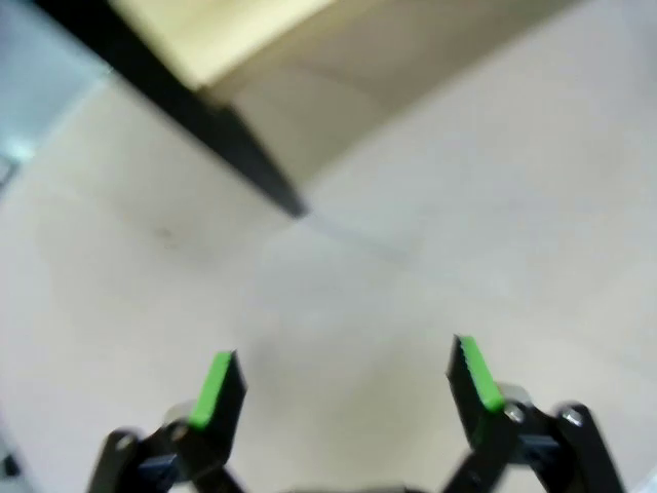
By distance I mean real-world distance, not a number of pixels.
Point [625, 402] and point [433, 52] are 30.1 cm apart.
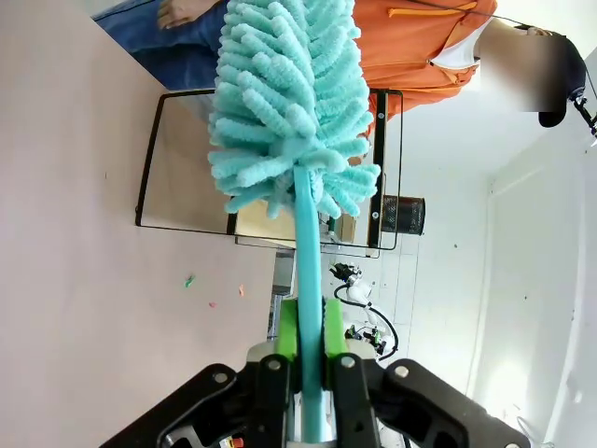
Point [316, 154] and point [231, 248] are 70.7 cm apart.
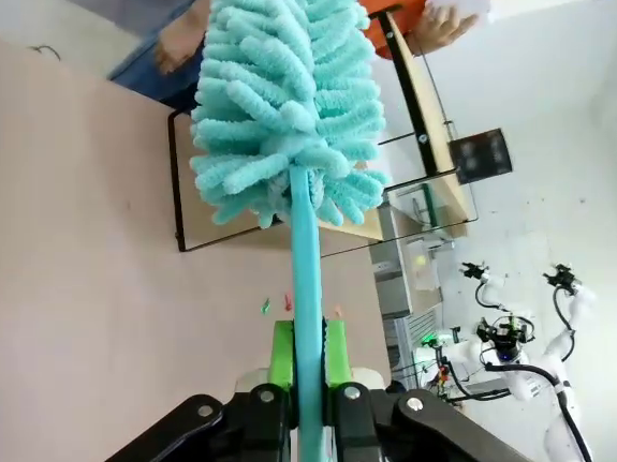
Point [57, 145] and point [256, 442] are 41.0 cm apart.
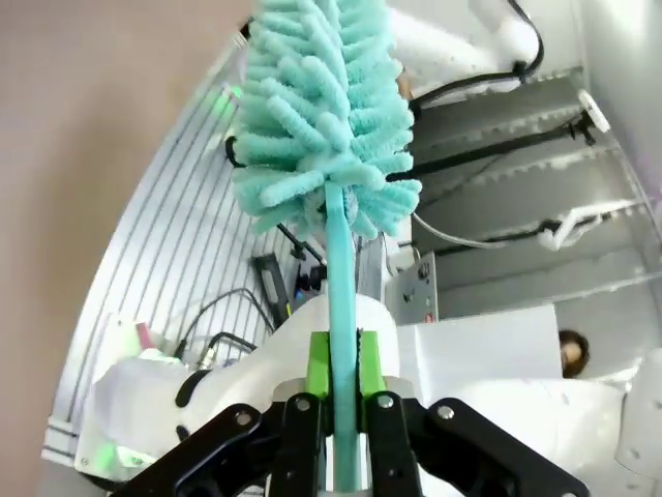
Point [26, 152] and point [148, 281] are 31.1 cm apart.
